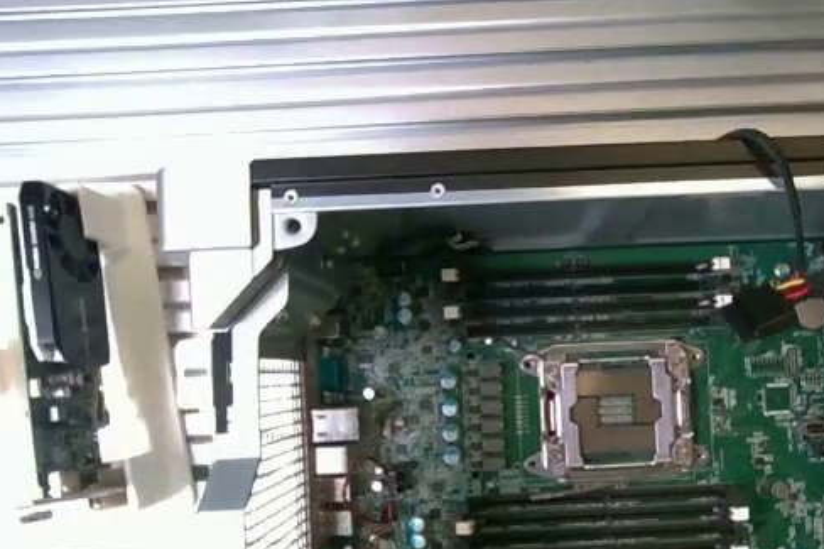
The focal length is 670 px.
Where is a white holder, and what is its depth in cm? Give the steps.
Pixel: (147, 370)
Edges: (104, 190), (153, 503)
Size in pixels = √((153 - 104)² + (503 - 190)²) = 317 px
Actual size ≈ 18.3 cm
Distance from the camera = focal length × actual size / size in pixels = 670 × 18.3 / 317 = 38.7 cm
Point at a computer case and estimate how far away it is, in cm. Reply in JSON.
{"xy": [475, 186], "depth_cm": 22.6}
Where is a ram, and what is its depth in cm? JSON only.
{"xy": [603, 309], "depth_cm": 37.5}
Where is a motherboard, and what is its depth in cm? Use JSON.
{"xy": [780, 438], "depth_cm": 37.3}
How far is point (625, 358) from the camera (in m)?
0.374
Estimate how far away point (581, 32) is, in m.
0.402
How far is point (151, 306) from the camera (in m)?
0.393
